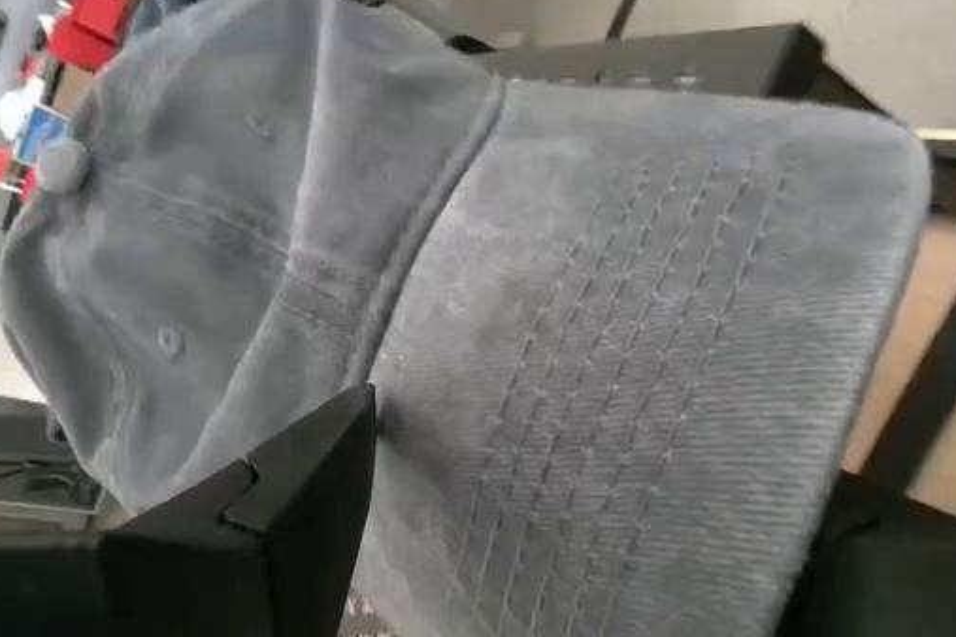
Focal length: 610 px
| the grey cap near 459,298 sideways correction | Left by 0.8 centimetres. |
